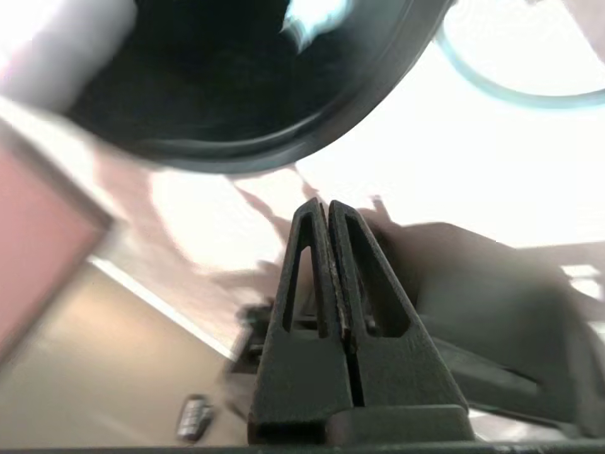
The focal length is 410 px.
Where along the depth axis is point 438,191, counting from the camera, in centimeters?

51.1 cm.

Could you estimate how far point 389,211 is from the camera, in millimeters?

563 mm.

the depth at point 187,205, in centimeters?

71.1 cm.

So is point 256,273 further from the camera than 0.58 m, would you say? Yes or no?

Yes.

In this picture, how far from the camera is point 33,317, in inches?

27.3 in.

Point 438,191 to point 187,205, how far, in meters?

0.424 m.

